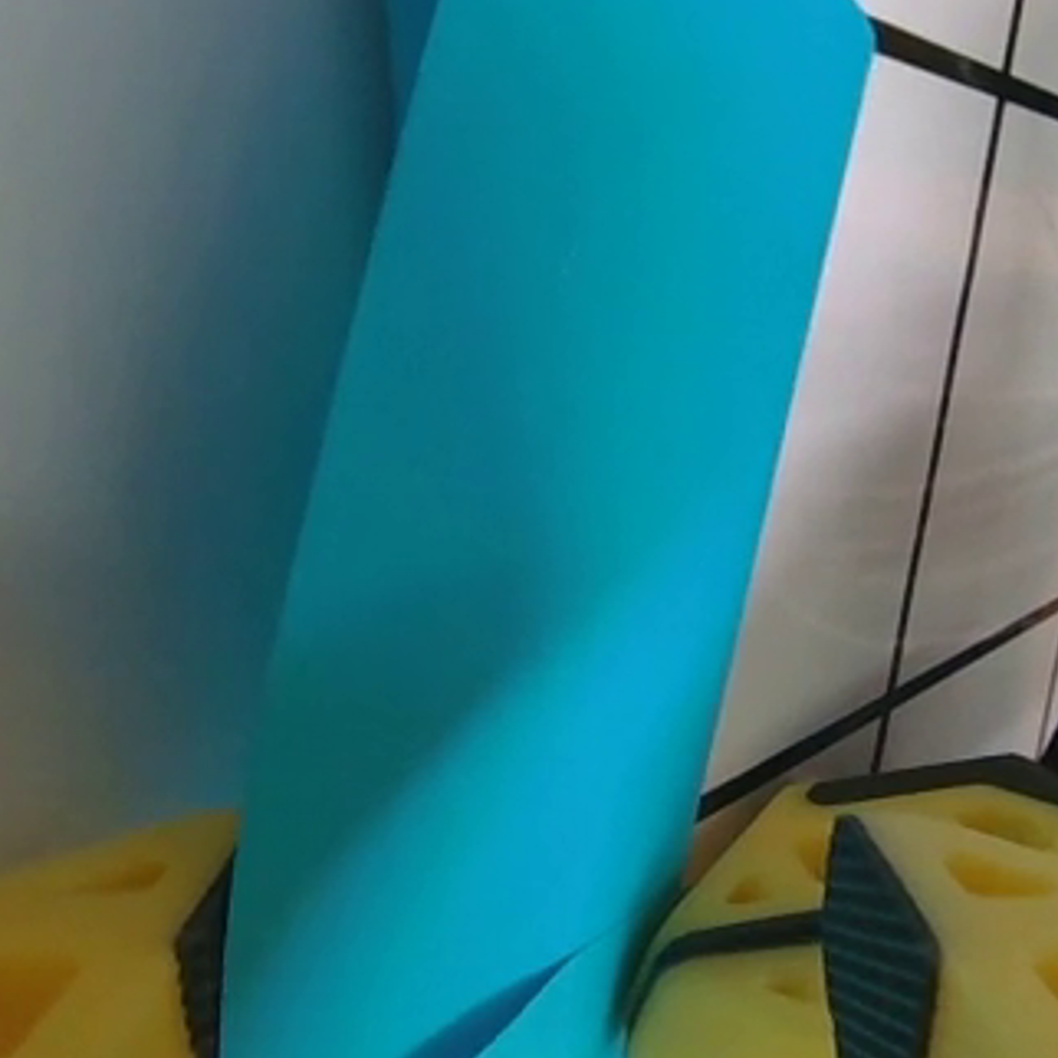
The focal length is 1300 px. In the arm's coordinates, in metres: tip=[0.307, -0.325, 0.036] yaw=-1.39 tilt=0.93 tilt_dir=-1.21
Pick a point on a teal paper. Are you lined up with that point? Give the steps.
Teal paper: at (517, 599)
Spot straight below the gripper: (451, 813)
Gap right in the picture ≈ 0.008 m
Gap up in the picture ≈ 0.015 m
Picture right, in the arm's axes = (cos(yaw), sin(yaw)) = (cos(-1.39), sin(-1.39)) = (0.180, -0.984)
Picture up, in the arm's axes = (-sin(yaw), cos(yaw)) = (0.984, 0.180)
Move = gap right × picture right + gap up × picture up = 0.008 × (0.180, -0.984) + 0.015 × (0.984, 0.180) = (0.016, -0.005) m
Target = tip + move = (0.307, -0.325) + (0.016, -0.005) = (0.323, -0.330) m
Length of the move = √(0.016² + (-0.005)²) = 0.017 m
Lined up (within 0.02 m)? 0.017 < 0.02, so yes
